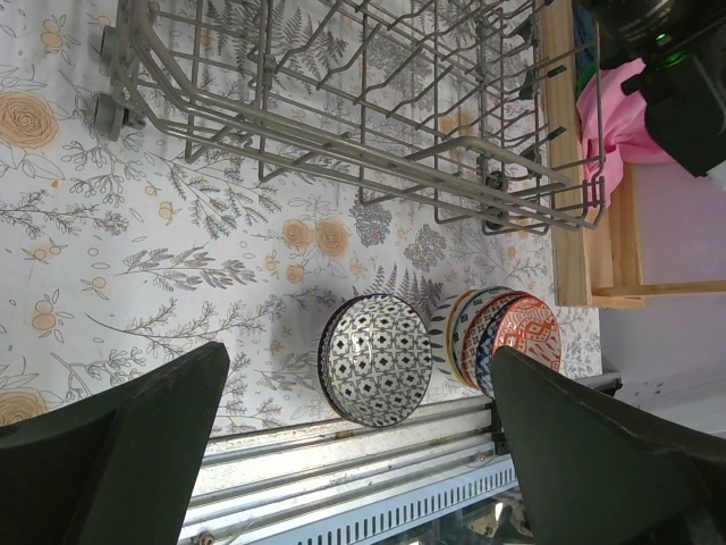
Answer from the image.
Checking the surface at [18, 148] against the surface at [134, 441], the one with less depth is the surface at [134, 441].
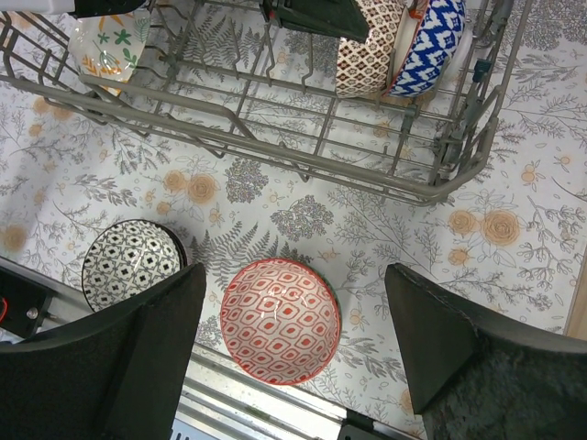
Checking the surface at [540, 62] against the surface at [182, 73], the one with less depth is the surface at [540, 62].
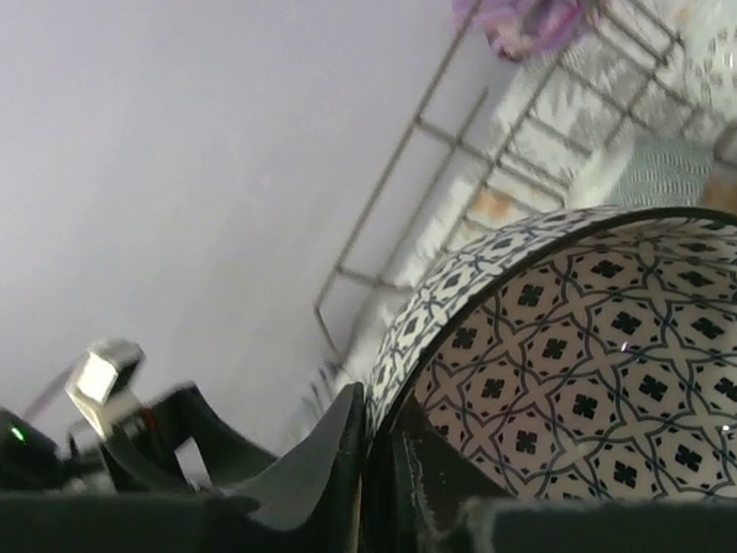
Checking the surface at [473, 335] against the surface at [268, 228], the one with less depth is the surface at [473, 335].
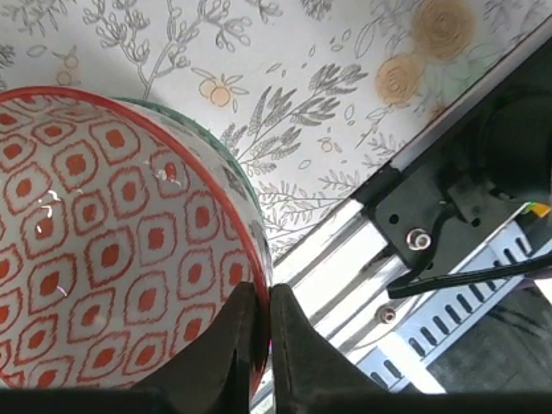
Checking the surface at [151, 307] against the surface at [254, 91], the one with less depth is the surface at [151, 307].
